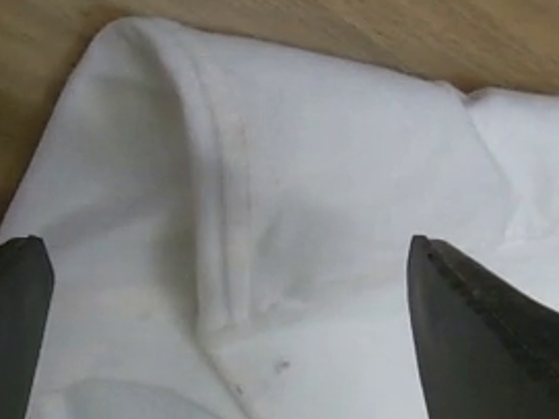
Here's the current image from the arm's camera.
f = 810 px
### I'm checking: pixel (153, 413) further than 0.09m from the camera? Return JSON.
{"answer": true}

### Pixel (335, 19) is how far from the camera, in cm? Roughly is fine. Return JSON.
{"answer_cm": 20}

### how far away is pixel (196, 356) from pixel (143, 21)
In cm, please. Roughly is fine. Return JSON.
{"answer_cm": 8}

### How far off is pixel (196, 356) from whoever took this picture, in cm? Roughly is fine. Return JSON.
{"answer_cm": 20}

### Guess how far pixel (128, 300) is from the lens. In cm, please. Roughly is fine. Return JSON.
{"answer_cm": 19}

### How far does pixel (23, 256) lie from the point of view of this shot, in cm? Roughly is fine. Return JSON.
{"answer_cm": 14}

